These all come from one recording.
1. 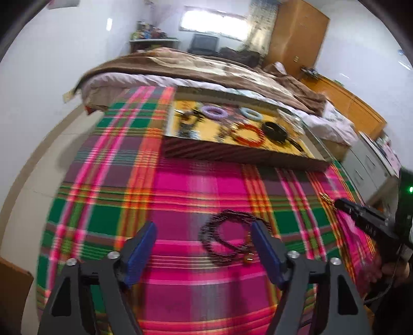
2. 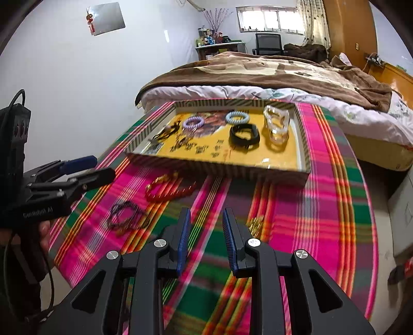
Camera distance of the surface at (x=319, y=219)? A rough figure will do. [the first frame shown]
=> 19 cm
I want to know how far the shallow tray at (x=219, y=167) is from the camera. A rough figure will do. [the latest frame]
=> 22 cm
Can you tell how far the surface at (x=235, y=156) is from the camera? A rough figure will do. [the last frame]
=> 26 cm
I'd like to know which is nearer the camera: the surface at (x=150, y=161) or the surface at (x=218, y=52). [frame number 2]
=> the surface at (x=150, y=161)
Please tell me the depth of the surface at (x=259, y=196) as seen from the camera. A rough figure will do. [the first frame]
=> 19 cm
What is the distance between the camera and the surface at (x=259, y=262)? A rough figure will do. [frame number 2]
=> 6 cm
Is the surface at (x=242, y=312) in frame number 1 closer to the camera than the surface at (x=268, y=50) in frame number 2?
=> yes
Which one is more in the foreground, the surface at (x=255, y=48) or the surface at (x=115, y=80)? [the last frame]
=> the surface at (x=115, y=80)
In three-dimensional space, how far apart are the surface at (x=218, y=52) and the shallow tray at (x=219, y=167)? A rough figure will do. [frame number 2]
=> 280 cm
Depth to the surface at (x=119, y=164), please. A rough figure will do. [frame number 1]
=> 18 cm
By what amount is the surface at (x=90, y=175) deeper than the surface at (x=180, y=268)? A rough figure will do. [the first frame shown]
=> 4 cm
